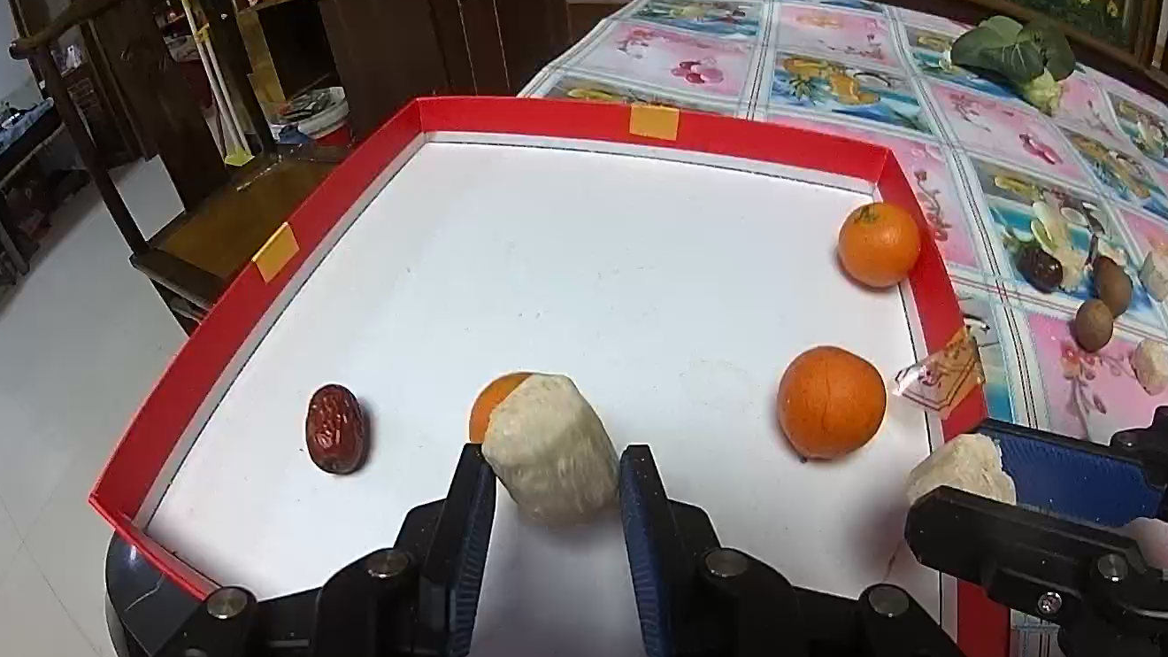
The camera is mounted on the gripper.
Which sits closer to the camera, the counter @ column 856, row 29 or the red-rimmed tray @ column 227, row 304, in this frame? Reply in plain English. In this photo, of the counter @ column 856, row 29 and the red-rimmed tray @ column 227, row 304, the one closer to the camera is the red-rimmed tray.
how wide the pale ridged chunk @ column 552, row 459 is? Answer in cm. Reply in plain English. The pale ridged chunk @ column 552, row 459 is approximately 2.5cm in width.
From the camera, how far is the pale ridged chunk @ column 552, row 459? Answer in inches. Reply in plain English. The range from the camera to the pale ridged chunk @ column 552, row 459 is 4.3in.
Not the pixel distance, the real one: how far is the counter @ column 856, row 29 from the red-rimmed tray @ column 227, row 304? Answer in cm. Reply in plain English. The vector from the counter @ column 856, row 29 to the red-rimmed tray @ column 227, row 304 has a length of 59.9cm.
